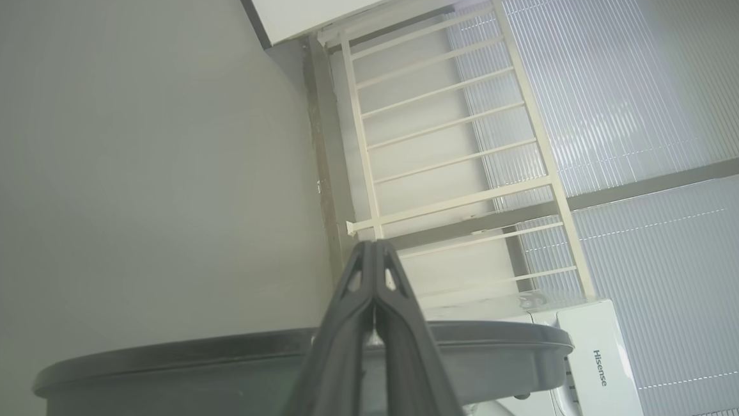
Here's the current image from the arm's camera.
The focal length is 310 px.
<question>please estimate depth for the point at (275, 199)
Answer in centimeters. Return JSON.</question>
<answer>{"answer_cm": 103.0}</answer>
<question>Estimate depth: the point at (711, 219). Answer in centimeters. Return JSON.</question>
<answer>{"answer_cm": 101.1}</answer>
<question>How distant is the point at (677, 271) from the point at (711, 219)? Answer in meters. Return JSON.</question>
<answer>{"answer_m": 0.221}</answer>
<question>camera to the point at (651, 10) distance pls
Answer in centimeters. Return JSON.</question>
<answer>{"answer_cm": 114.5}</answer>
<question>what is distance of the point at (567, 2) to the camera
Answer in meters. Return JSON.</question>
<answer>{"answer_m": 1.236}</answer>
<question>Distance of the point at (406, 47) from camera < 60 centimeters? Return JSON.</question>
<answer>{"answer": false}</answer>
